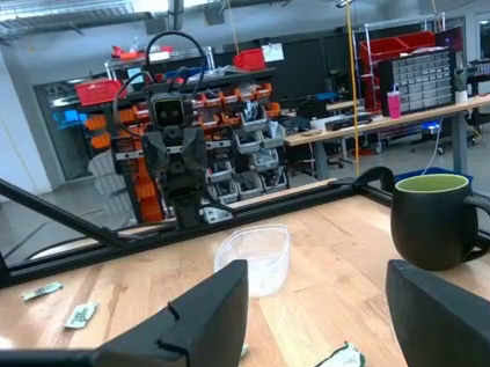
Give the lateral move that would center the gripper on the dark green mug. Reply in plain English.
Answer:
Relative to the jaws, the side-to-side position of the dark green mug is 16.6 centimeters right.
